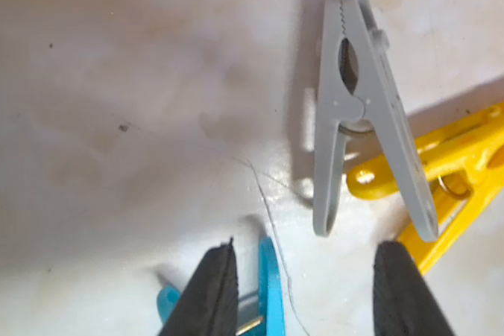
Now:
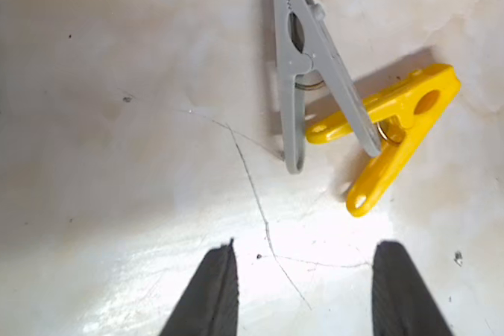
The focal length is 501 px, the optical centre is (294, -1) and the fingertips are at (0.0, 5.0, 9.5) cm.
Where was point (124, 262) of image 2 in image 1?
[116, 316]
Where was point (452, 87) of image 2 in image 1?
out of view
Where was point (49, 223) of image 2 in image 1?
[23, 271]
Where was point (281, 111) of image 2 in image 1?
[317, 154]
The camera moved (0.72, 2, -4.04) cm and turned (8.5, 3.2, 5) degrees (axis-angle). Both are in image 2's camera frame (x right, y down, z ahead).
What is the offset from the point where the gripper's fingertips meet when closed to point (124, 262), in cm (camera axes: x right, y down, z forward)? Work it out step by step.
Same point in image 1: (116, 316)
Lens distortion: small
Corrected for the turn = (116, 316) rotated by (-8.5, -3.2, -5) degrees = (96, 459)
Disparity in y = 459 - 262 = 197 px
Pixels from centre = 459 - (-1) = 460 px
Depth = (focal length × move down - pixels from centre × move ahead) / disparity = (501 × 2 - 460 × (-4.04)) / 197 = (1002 - (-1858.4)) / 197 = 2860.4 / 197 = 14.5 cm
Right of the camera ≈ -4.9 cm
Down from the camera ≈ 7.2 cm
Offset = (right, down, depth) - fingertips = (-4.9, 7.2, 14.5) - (0.0, 5.0, 9.5) = (-4.9, 2.2, 5.0) cm
Between the fingers? no
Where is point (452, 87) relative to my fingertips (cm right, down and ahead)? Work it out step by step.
Same point in image 1: out of view, so can't triangulate
Depth by eye ≈ 17.2 cm
Right of the camera ≈ 5.4 cm
Down from the camera ≈ 2.8 cm
Offset = (right, down, depth) - fingertips = (5.4, 2.8, 17.2) - (0.0, 5.0, 9.5) = (5.4, -2.2, 7.7) cm
Between the fingers? no
